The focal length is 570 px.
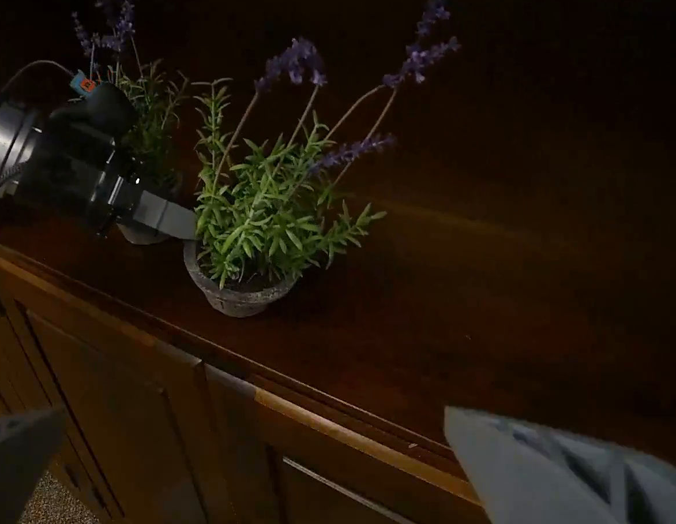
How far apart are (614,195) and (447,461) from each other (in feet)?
0.985

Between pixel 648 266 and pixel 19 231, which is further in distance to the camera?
pixel 19 231

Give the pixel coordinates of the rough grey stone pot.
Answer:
(238, 284)

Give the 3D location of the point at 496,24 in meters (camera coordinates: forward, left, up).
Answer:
(0.499, -0.143, 0.210)

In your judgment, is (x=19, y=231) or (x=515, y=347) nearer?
(x=515, y=347)

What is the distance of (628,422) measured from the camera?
0.396 meters

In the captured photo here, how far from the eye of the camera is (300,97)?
2.146ft

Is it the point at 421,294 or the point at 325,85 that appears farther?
the point at 325,85

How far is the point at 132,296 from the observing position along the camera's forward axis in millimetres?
548

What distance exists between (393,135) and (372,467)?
1.163 ft

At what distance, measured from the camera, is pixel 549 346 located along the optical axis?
461 millimetres

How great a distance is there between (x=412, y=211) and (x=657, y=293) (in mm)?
259

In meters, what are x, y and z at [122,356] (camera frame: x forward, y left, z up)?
(0.559, 0.222, -0.099)

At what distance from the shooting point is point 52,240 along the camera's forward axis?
2.148ft

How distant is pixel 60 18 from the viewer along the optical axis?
0.721 metres

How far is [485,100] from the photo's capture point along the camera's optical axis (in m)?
0.543

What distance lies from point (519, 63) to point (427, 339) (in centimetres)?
25.9

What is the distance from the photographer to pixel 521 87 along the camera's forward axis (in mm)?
519
